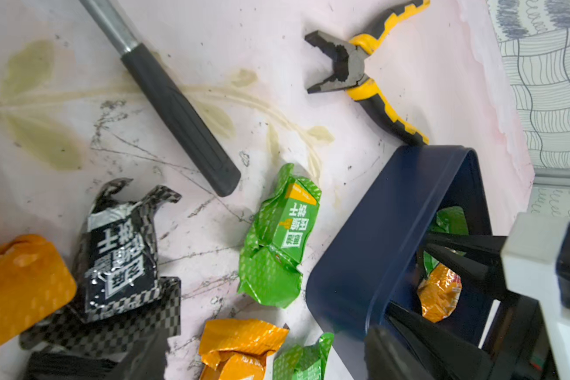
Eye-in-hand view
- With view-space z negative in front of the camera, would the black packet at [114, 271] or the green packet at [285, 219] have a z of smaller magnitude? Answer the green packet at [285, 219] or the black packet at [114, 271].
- the black packet
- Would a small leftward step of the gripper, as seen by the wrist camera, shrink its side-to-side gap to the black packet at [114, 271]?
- yes
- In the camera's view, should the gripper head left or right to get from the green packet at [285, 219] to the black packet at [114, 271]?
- left
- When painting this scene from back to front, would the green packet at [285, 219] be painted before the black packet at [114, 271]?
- yes
